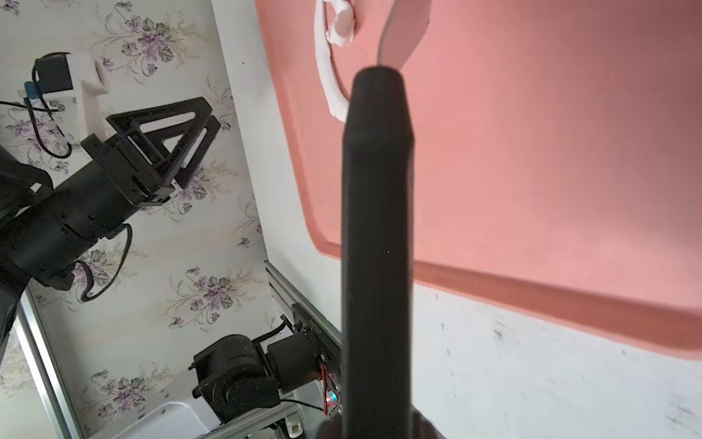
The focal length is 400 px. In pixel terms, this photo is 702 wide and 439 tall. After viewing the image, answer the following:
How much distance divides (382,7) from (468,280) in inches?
5.86

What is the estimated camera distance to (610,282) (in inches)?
5.40

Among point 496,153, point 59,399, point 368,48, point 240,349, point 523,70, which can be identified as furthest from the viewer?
point 59,399

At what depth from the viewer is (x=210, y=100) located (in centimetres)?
75.6

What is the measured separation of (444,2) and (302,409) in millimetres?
623

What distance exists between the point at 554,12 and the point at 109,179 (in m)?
0.353

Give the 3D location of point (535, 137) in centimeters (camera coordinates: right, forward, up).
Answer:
(7.2, 15.0, 3.0)

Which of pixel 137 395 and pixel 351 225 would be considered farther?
pixel 137 395

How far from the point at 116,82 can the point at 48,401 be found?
509 millimetres

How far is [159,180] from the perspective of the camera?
35.6 centimetres

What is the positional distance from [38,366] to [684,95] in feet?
2.824

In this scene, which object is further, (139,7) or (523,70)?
(139,7)

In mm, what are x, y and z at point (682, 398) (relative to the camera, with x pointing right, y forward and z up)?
(109, 124, -54)

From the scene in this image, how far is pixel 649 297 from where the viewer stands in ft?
0.413

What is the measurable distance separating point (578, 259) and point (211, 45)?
2.480 feet

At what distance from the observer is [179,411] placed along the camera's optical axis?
457 mm

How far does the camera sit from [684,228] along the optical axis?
0.367 feet

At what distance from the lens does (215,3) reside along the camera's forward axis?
0.655m

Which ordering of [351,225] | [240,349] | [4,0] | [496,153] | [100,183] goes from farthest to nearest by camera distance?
1. [4,0]
2. [240,349]
3. [100,183]
4. [496,153]
5. [351,225]

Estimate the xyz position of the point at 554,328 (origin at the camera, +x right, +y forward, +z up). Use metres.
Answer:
(0.088, 0.165, -0.043)

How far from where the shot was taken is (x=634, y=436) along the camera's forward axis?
0.144 m

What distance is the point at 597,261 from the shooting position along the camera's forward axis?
14.0cm

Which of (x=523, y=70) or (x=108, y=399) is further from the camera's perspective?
(x=108, y=399)
